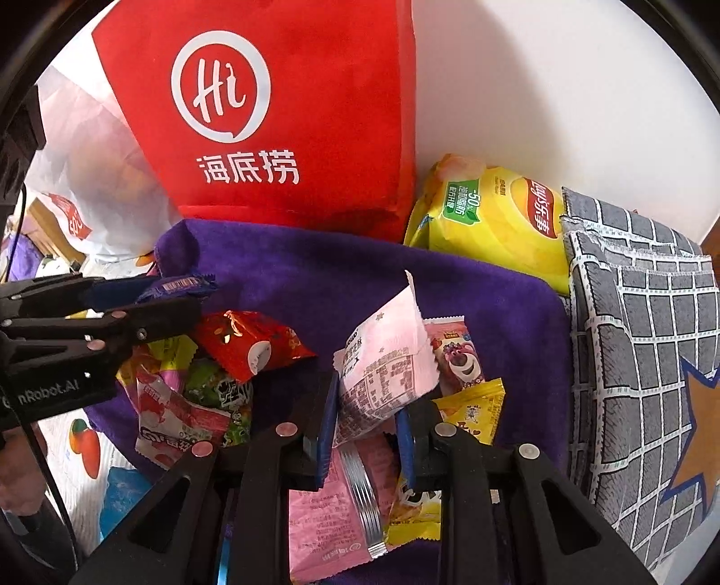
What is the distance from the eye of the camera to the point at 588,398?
134mm

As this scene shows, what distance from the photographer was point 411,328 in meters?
0.086

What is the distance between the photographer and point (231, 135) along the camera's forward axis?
0.141 meters

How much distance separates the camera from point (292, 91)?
11.0 cm

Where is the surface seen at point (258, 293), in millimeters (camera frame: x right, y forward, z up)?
(-85, 212, 10)

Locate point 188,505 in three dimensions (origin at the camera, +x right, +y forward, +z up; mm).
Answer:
(-40, 41, -46)

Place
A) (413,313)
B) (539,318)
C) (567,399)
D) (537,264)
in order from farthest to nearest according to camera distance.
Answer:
1. (537,264)
2. (539,318)
3. (567,399)
4. (413,313)

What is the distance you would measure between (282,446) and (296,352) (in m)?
0.100

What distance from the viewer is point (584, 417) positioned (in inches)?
5.14

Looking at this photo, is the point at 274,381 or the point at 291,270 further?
the point at 291,270

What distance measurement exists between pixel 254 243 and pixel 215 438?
0.509 feet

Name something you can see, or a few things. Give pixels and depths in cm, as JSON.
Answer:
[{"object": "pale pink packet", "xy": [387, 369], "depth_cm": 8.4}]

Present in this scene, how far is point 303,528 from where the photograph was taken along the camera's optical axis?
0.320ft

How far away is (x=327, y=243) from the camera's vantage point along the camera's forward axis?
0.196m

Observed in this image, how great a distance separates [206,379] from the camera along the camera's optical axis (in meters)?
0.133

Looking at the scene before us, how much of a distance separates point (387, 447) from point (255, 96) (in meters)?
0.198

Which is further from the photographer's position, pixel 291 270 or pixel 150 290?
pixel 291 270

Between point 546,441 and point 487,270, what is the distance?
115mm
